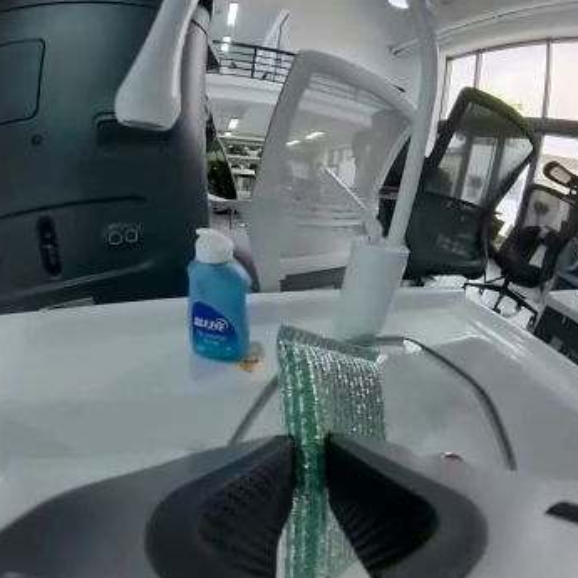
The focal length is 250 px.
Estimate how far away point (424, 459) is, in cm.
7.7
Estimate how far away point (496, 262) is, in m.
1.583
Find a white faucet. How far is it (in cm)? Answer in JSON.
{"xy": [367, 282], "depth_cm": 22.7}
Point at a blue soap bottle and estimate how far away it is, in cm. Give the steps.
Location: (213, 314)
Endpoints: (188, 295), (248, 295)
Apparent span = 248 - 188 = 60 px
Physical span ≈ 4.9 cm
Distance from the camera = focal length * physical span / apparent span = 250 * 4.9 / 60 = 20.4 cm
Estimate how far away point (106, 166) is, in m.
0.274
